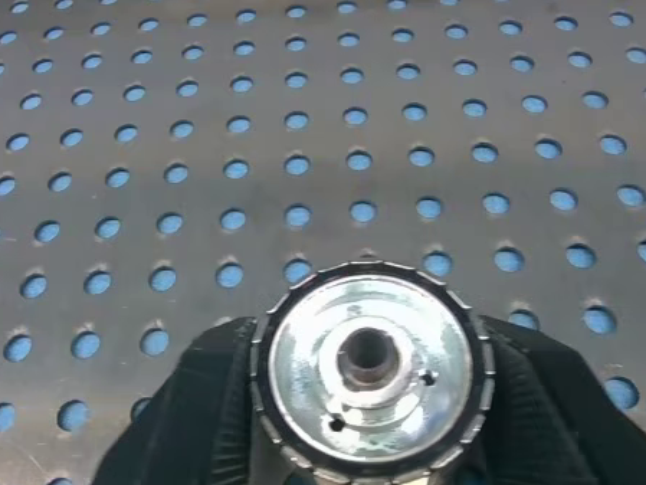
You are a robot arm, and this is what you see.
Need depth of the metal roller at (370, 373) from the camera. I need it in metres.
0.087 m, roughly.

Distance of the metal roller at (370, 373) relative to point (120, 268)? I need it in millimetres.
About 80 mm.

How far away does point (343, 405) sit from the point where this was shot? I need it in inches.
Close to 3.5 in.

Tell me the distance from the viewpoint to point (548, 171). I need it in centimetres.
Looks like 15.2 cm.

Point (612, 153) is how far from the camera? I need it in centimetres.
I'd estimate 15.5 cm.

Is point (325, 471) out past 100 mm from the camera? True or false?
False.

